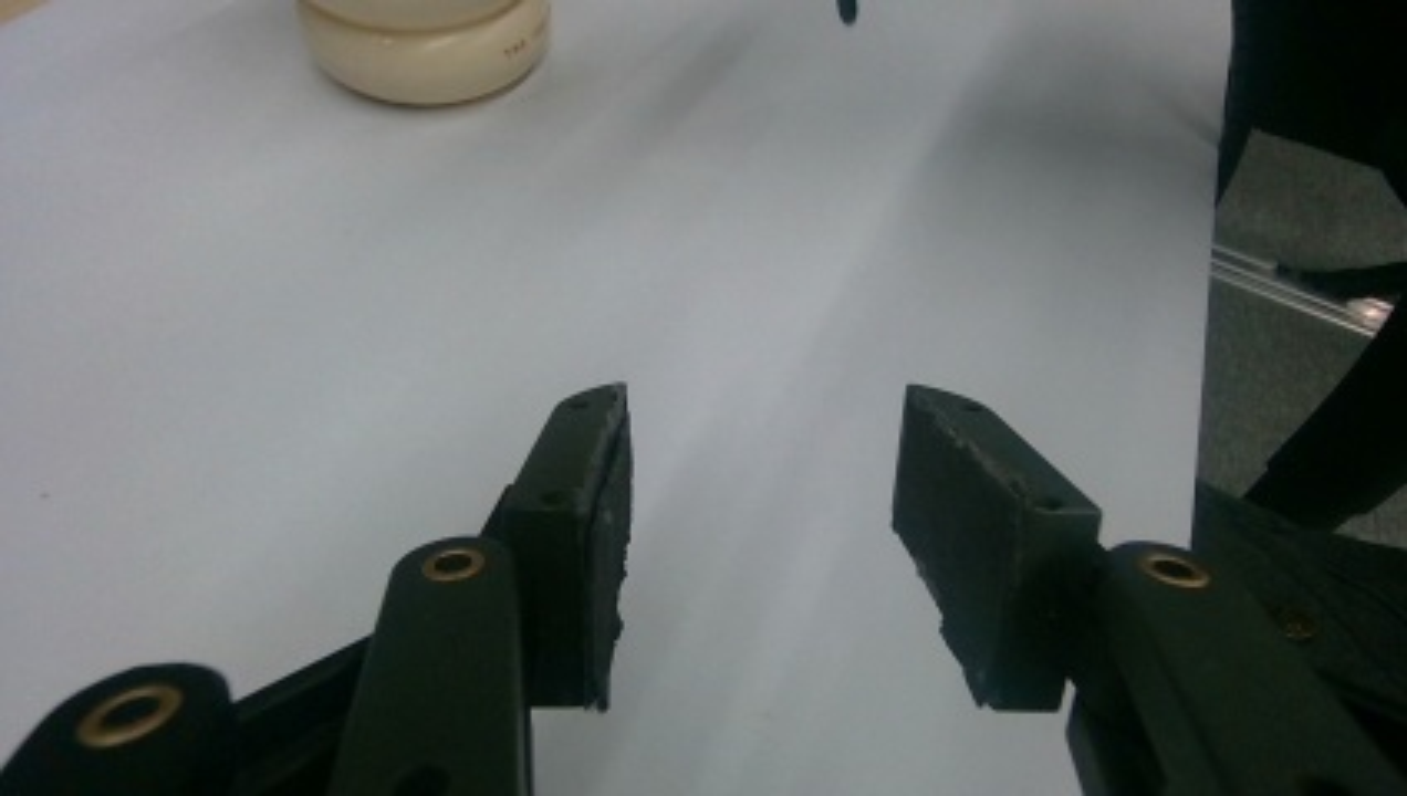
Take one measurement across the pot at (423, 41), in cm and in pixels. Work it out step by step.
Physical size ≈ 9.2 cm
Edges: (310, 53), (542, 53)
Apparent size = 542 - 310 = 232 px
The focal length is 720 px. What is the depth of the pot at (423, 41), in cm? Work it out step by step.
Depth = focal length × physical size / apparent size = 720 × 9.2 / 232 = 28.6 cm
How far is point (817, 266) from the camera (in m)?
0.274
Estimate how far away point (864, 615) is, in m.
0.203
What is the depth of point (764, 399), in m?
0.239
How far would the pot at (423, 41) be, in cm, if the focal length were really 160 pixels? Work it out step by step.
Depth = focal length × physical size / apparent size = 160 × 9.2 / 232 = 6.3 cm
